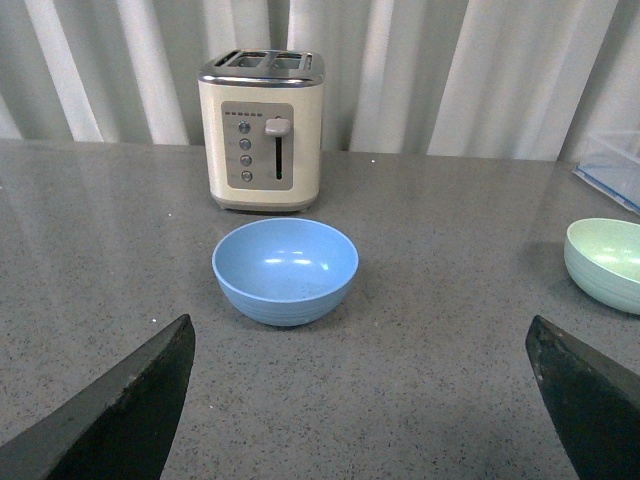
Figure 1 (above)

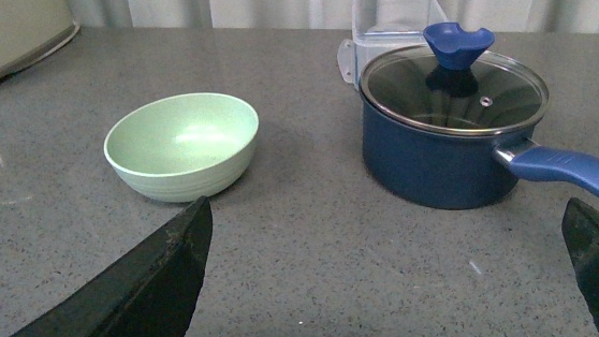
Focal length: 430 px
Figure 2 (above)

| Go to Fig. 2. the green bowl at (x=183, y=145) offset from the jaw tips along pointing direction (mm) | 284 |
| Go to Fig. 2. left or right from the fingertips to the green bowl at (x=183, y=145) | left |
